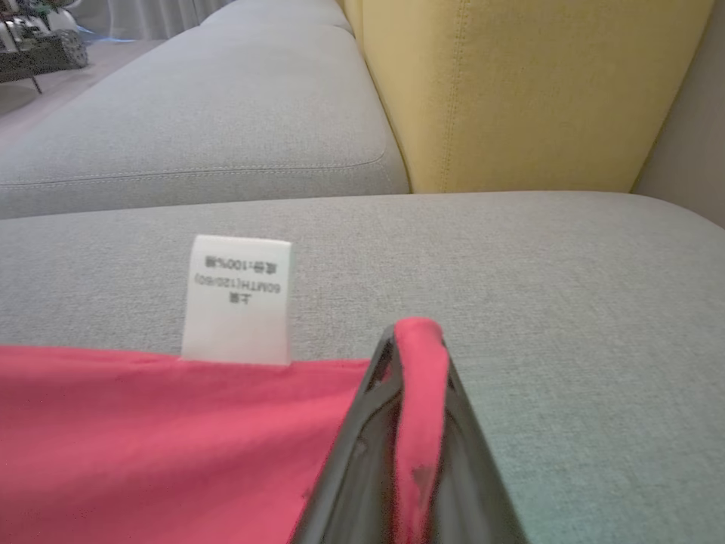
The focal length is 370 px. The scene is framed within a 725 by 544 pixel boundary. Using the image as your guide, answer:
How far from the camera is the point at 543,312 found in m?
0.209

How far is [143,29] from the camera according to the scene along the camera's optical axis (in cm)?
283.8

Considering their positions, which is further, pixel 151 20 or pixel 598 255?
pixel 151 20

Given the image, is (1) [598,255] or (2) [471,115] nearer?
(1) [598,255]

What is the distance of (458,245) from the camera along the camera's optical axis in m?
0.262

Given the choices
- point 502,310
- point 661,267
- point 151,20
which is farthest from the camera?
point 151,20

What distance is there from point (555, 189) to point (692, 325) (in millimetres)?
265

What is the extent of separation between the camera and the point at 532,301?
0.216 m

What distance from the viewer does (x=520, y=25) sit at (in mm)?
325

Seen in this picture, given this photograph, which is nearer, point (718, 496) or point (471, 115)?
point (718, 496)

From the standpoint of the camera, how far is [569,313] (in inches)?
8.20

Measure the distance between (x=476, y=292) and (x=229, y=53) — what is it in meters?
0.775

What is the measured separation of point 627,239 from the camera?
273 mm

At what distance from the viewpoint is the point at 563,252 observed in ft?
0.836

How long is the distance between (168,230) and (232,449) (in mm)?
194

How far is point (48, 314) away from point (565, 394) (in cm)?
27.4

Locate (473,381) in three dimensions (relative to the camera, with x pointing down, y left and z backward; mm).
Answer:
(53, -54, -176)

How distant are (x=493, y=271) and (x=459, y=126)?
223 mm

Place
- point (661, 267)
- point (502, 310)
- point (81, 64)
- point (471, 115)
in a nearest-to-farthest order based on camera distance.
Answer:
point (502, 310), point (661, 267), point (471, 115), point (81, 64)

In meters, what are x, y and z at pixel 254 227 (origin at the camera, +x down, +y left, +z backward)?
(-0.032, 0.077, -0.283)

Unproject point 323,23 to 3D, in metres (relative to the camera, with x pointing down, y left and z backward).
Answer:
(-0.825, 0.127, -1.259)

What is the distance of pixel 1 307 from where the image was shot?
226 millimetres

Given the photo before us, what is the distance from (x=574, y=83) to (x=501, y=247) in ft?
0.740
